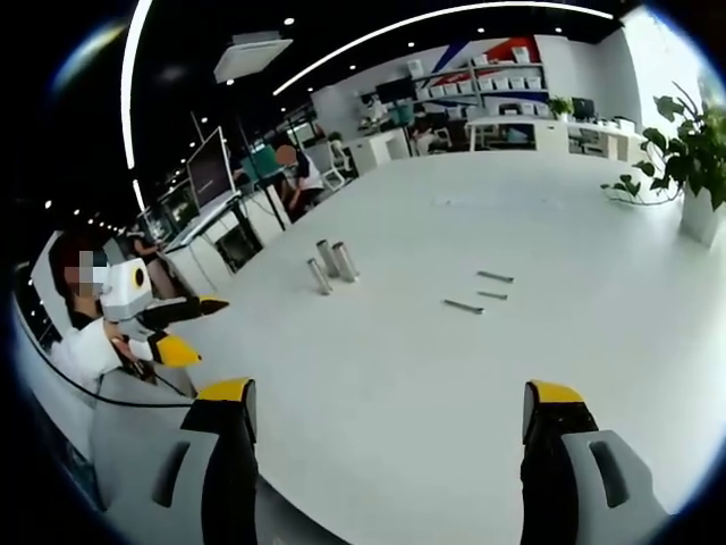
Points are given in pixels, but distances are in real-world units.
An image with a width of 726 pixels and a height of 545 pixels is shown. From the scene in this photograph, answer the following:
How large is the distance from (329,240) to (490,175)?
492 millimetres

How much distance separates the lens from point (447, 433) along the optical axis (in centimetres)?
16.8

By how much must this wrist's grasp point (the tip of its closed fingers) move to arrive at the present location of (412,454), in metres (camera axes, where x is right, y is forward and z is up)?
(0.025, 0.036, -0.086)

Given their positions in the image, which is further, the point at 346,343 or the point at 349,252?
the point at 349,252

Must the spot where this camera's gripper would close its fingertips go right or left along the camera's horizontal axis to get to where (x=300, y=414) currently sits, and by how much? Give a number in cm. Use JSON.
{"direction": "left", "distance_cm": 8.7}

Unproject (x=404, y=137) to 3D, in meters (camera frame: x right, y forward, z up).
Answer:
(0.449, 3.511, 2.323)

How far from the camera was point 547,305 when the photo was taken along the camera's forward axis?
0.229 m

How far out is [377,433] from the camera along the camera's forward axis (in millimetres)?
186

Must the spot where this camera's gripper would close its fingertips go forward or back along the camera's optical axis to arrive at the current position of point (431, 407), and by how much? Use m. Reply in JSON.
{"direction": "forward", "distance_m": 0.067}

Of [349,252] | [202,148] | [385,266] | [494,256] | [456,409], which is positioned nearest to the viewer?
[456,409]

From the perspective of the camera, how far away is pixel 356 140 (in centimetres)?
318.3

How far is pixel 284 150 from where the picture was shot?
6.204 ft

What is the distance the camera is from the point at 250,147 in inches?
60.33

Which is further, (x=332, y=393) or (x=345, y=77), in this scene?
(x=345, y=77)

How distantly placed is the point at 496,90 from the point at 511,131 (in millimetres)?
942

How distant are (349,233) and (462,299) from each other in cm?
32.8

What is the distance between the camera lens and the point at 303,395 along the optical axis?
0.783 feet

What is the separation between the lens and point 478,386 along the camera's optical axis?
0.193m

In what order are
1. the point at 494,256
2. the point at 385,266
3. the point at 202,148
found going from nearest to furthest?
the point at 494,256 → the point at 385,266 → the point at 202,148

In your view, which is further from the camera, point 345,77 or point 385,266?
point 345,77

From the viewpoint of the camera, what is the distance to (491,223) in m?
0.401

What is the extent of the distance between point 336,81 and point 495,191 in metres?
6.034

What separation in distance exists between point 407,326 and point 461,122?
15.750ft

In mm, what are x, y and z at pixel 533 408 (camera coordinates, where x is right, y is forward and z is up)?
(57, 65, -48)

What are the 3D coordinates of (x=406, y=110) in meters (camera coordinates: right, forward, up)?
(0.483, 3.263, 2.751)

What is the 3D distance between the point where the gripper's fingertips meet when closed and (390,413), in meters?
0.098

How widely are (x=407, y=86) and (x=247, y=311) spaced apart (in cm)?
402.9
